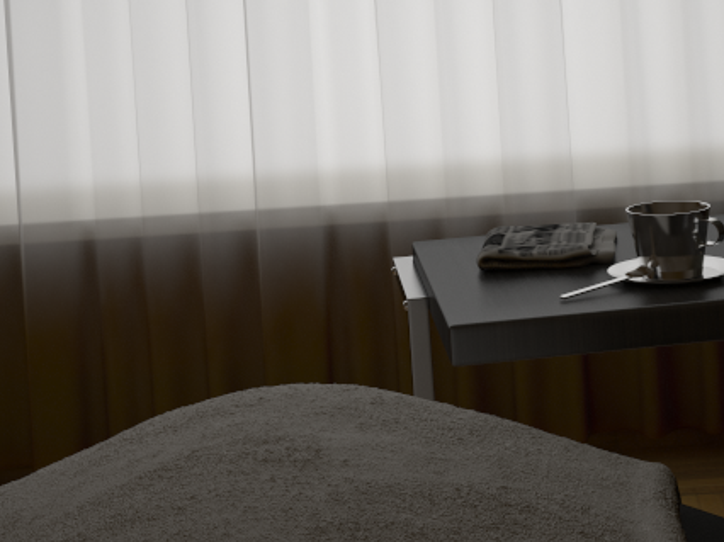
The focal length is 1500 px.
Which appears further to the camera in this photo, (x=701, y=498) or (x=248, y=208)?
(x=248, y=208)

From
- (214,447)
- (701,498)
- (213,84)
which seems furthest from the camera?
(213,84)

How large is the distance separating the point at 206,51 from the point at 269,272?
0.41 m

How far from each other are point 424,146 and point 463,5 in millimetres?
264

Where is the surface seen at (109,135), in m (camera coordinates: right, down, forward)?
(-0.45, -0.25, 2.74)

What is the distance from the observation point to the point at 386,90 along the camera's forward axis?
2659 mm

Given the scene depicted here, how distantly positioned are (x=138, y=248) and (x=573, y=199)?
79 centimetres

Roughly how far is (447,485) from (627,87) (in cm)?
150

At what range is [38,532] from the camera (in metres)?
1.23

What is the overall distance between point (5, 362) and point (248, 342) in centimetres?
45

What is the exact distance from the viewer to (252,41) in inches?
105

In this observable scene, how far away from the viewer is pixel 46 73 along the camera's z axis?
2.72 metres

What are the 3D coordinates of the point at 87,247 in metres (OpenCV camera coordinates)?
(-0.50, -0.05, 2.82)

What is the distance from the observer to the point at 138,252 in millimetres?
2801

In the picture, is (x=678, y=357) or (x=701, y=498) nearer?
(x=701, y=498)

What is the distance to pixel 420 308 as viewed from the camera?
1874 millimetres

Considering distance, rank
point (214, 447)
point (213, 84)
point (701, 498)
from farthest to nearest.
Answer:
point (213, 84) > point (701, 498) > point (214, 447)

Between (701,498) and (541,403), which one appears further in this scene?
(541,403)

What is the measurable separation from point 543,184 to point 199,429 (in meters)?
1.41

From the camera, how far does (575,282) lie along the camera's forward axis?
1.76 m

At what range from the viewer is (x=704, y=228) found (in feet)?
5.62

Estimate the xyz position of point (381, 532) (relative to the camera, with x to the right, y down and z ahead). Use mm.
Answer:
(15, 183, 1120)

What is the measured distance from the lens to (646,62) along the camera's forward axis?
8.59 ft
